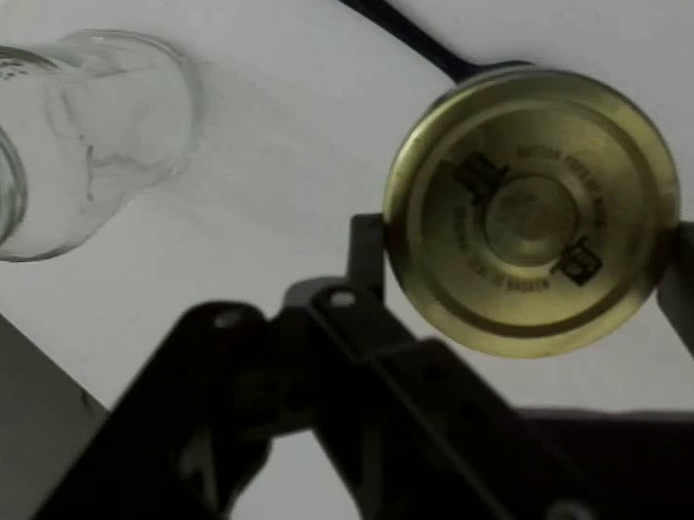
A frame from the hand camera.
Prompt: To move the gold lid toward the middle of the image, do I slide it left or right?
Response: Left

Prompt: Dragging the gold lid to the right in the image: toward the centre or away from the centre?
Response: Away from the centre

